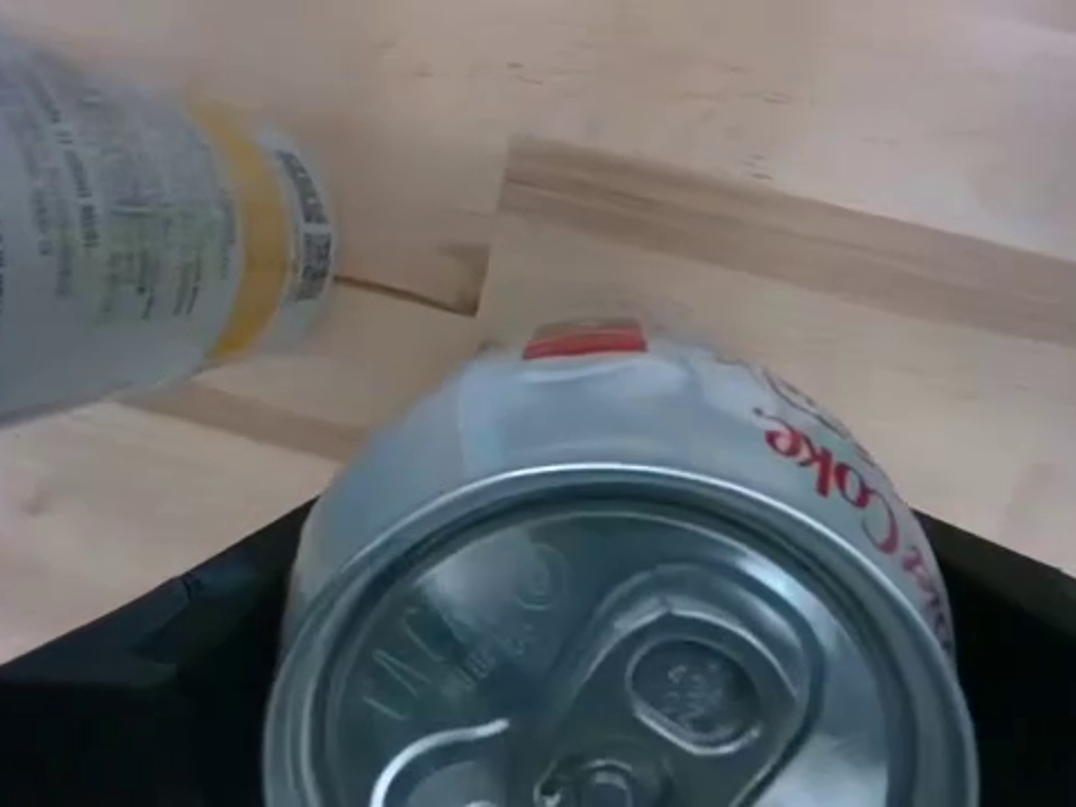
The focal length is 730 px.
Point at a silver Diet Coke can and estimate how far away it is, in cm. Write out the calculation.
Location: (617, 617)
Endpoints: (297, 563), (933, 563)
Size in pixels = 933 - 297 = 636 px
True size ~ 6.4 cm
Depth = focal length * true size / size in pixels = 730 * 6.4 / 636 = 7.3 cm
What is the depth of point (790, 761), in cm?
7.1
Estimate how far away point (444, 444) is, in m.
0.071
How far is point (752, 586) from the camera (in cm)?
6.8
